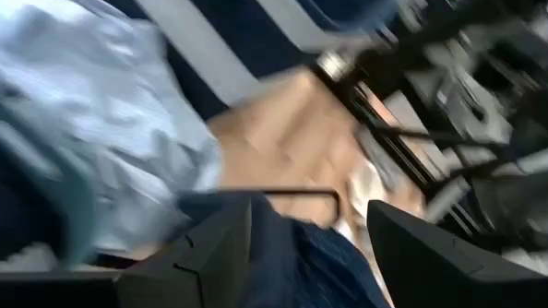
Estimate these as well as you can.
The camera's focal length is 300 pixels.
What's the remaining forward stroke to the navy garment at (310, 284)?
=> About 205 millimetres.
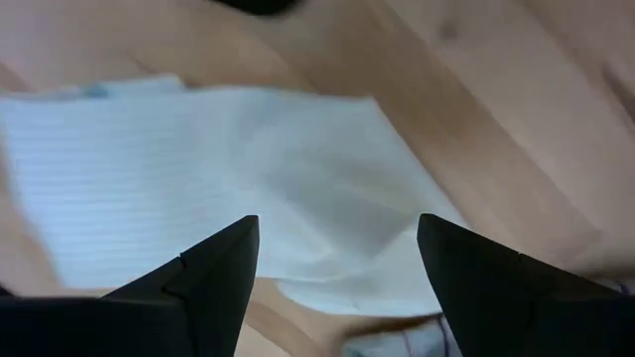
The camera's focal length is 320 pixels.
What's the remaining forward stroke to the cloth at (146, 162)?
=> About 58 millimetres.
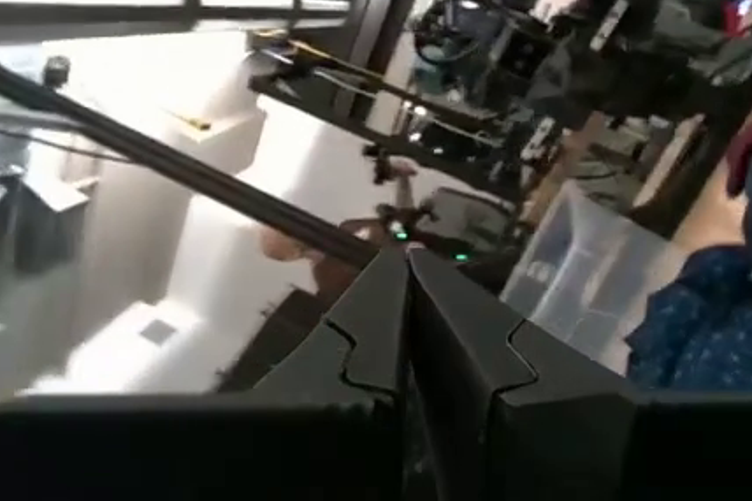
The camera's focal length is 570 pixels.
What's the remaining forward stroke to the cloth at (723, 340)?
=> About 215 millimetres.
